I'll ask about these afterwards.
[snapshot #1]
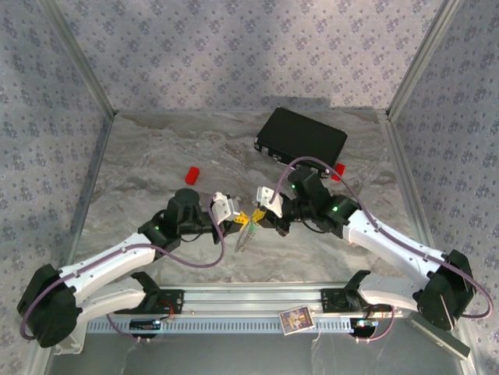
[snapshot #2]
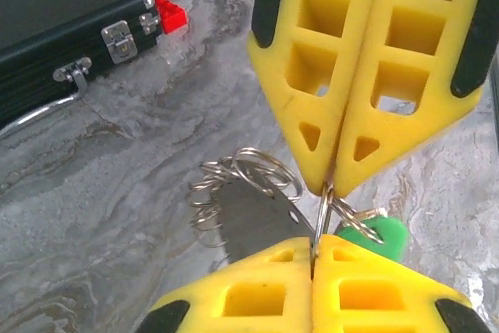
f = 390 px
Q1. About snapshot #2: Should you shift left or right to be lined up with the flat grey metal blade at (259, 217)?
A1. left

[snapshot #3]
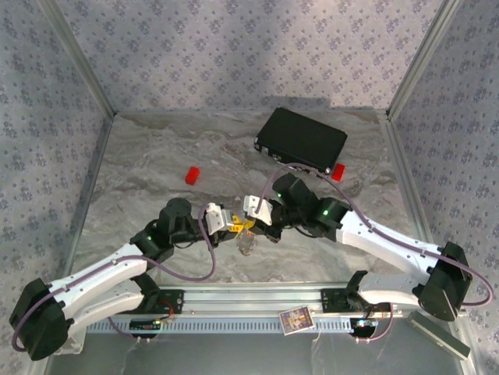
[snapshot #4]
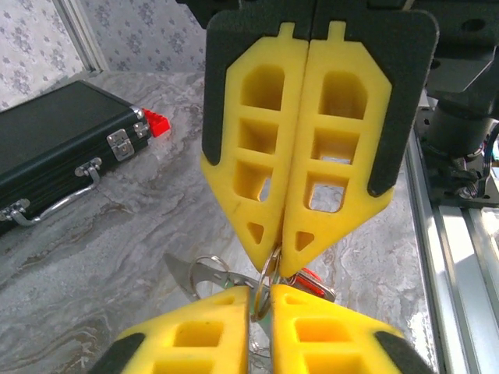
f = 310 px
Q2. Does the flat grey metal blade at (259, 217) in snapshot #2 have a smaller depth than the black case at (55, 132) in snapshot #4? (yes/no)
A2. yes

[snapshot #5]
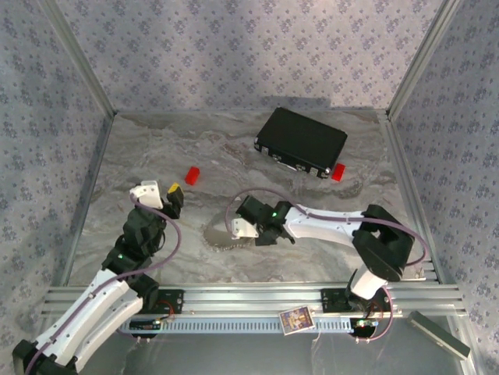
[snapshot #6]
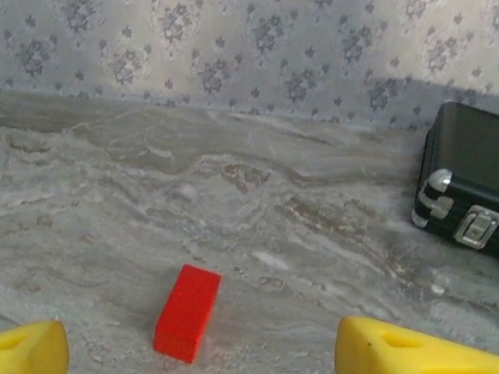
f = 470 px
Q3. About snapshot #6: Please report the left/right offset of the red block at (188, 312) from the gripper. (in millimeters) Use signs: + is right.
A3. -6

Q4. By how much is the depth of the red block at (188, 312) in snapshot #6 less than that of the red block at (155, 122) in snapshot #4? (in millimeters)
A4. 170

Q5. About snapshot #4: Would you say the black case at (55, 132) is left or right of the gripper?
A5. left

